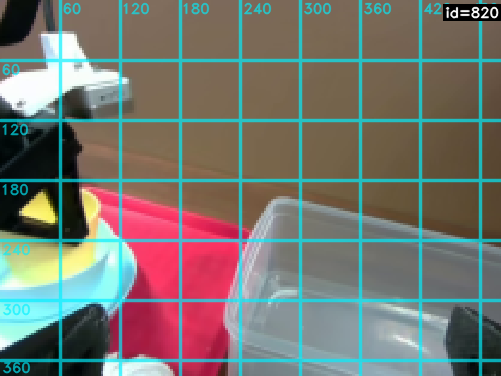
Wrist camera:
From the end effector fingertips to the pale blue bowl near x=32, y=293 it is 25 cm.
